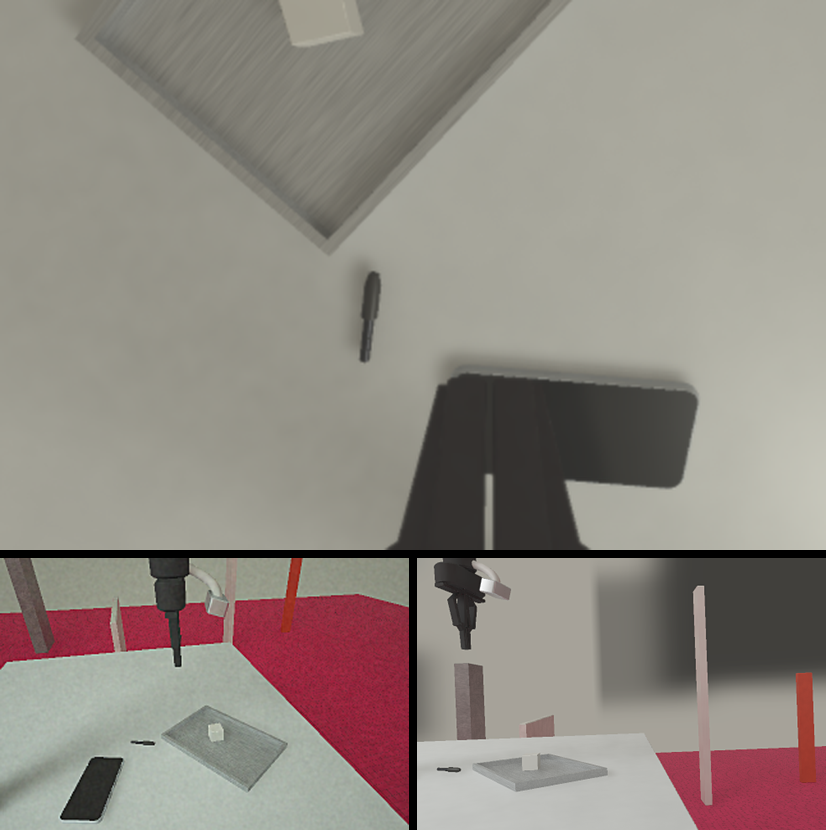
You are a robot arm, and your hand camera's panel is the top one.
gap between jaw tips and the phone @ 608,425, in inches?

11.5in

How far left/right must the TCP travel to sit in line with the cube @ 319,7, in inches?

3.2in to the left

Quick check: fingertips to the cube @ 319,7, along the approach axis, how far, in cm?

20.7cm

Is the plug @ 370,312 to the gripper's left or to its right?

Left

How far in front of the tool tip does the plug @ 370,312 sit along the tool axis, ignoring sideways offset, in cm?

22.5cm

